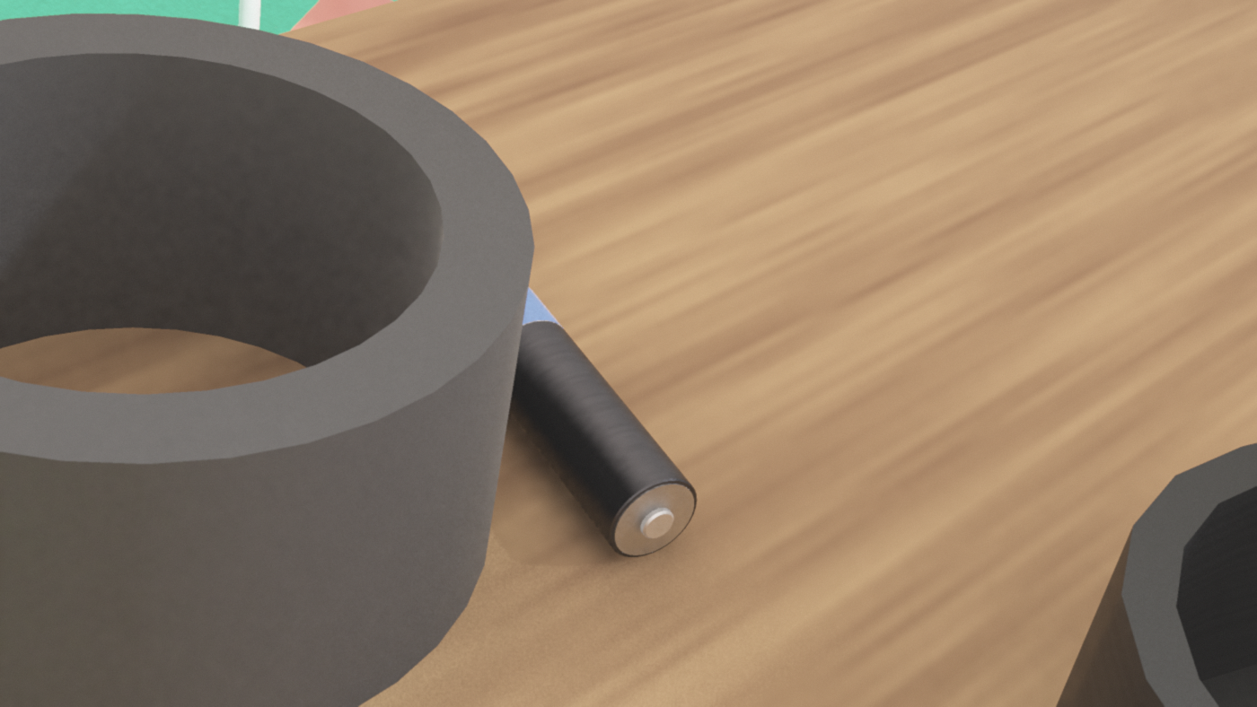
<question>What's the camera-distance offset of the battery at [595, 440] beyond the spot at pixel [443, 292]?</question>
<answer>37mm</answer>
<question>Give the depth of the spot at pixel [350, 248] relative to the camera.</question>
<answer>278mm</answer>
<question>How far are the spot at pixel [1213, 562] and the battery at [595, 440] from each other?</question>
<answer>85mm</answer>
<question>Say the depth of the spot at pixel [1213, 562].</question>
<answer>246mm</answer>
<question>Does the spot at pixel [523, 61] lie farther from the camera than the spot at pixel [10, 426]? True or false?</question>
<answer>true</answer>
<question>Compute the depth of the spot at pixel [641, 12] in camera coordinates.</question>
<answer>410mm</answer>
<question>Camera-to-spot at pixel [436, 456] range?</question>
<answer>227mm</answer>
